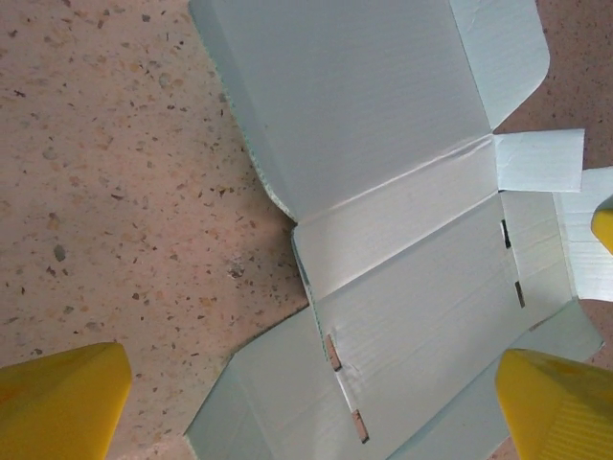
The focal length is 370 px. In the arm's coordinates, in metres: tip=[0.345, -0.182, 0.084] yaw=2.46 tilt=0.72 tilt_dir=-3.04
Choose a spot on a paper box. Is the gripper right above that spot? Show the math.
Paper box: at (369, 104)
Where the gripper would land: (221, 313)
Offset right in the image ≈ 0.076 m
Offset up in the image ≈ 0.100 m
Image right, in the arm's axes = (cos(yaw), sin(yaw)) = (cos(2.46), sin(2.46)) = (-0.777, 0.630)
Image up, in the arm's axes = (-sin(yaw), cos(yaw)) = (-0.630, -0.777)
Move = offset right × image right + offset up × image up = 0.076 × (-0.777, 0.630) + 0.100 × (-0.630, -0.777) = (-0.122, -0.030) m
Target = tip + move = (0.345, -0.182) + (-0.122, -0.030) = (0.223, -0.212) m
Distance to move = √((-0.122)² + (-0.030)²) = 0.126 m
Lined up (within 0.02 m)? 0.126 ≥ 0.02, so no
